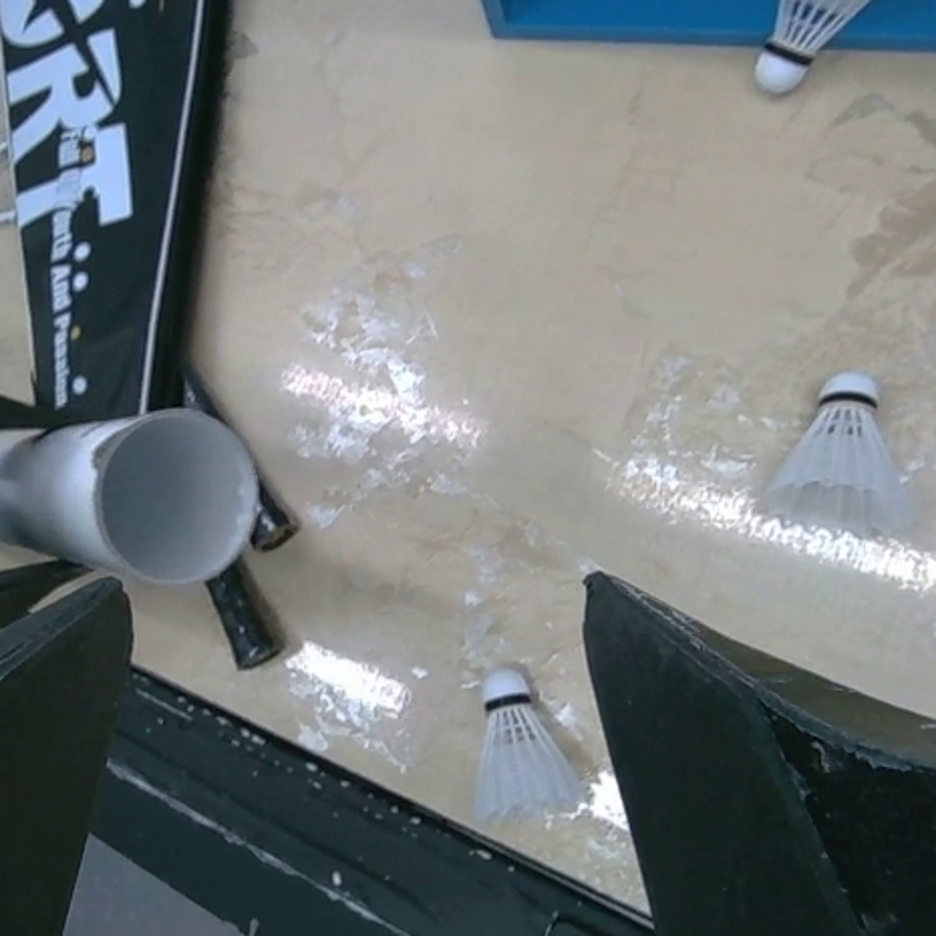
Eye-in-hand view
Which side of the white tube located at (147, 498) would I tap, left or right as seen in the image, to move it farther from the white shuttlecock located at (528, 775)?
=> right
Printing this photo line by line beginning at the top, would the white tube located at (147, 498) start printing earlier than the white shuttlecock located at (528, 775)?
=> yes
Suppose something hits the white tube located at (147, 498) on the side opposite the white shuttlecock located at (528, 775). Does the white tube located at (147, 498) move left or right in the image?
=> right
